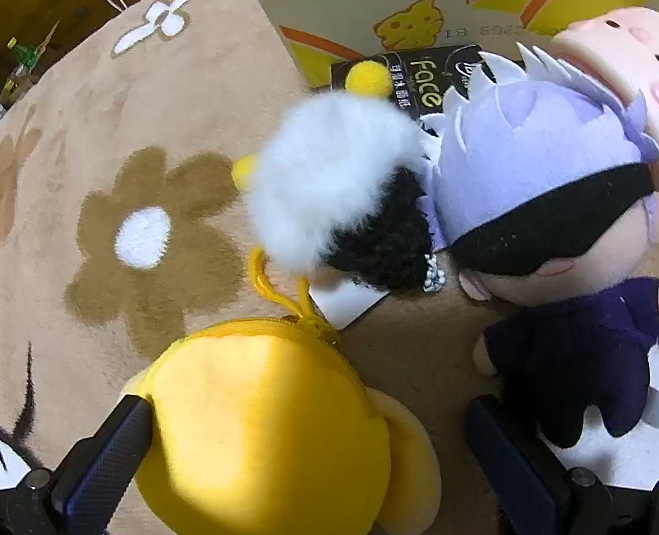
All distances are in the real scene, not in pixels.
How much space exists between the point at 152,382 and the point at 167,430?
0.017m

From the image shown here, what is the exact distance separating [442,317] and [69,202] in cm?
22.2

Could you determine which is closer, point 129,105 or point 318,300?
point 318,300

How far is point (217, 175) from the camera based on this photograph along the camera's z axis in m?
0.162

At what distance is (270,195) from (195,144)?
100mm

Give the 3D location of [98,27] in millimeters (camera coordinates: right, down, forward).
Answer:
(-795, -875, 918)

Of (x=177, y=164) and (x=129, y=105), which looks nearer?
(x=177, y=164)

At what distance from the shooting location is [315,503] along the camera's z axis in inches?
3.24

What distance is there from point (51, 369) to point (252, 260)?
0.459 ft

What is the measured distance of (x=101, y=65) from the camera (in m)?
0.239

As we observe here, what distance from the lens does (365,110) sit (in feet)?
0.314

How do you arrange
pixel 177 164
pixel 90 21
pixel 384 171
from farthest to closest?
pixel 90 21
pixel 177 164
pixel 384 171

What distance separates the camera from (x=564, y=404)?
86 millimetres

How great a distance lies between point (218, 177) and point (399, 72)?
0.091m

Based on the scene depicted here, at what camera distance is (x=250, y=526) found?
0.080m

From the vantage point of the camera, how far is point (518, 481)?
0.070m

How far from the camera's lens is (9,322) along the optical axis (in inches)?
7.20

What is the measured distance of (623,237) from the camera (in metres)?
0.069

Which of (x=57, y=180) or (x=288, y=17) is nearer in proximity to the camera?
(x=288, y=17)

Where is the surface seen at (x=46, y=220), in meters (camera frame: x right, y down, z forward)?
(-0.188, -0.035, 0.194)

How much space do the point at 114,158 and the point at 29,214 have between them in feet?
0.315

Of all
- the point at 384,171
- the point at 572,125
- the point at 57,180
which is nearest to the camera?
the point at 572,125

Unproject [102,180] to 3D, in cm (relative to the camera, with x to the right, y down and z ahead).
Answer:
(-13.4, -5.4, 18.6)
